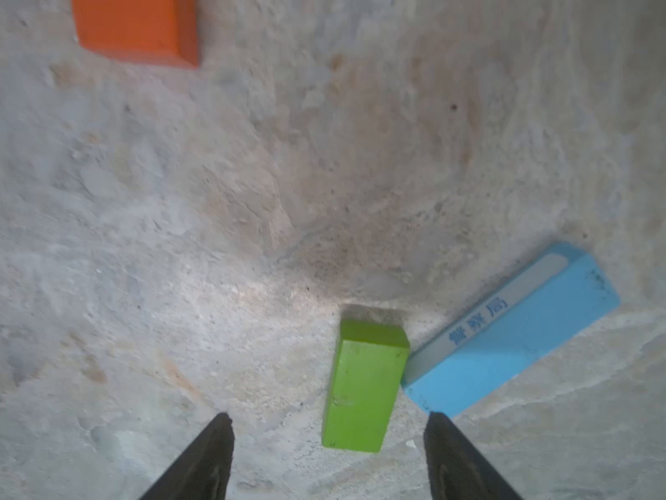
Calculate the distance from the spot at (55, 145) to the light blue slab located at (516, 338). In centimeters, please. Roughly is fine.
~19 cm

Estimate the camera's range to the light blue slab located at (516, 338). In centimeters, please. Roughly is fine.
11 cm, roughly.

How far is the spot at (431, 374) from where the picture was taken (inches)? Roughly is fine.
Approximately 5 in.

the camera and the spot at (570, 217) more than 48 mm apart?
yes

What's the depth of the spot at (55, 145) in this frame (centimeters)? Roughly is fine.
Its depth is about 11 cm.

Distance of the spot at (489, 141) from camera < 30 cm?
yes

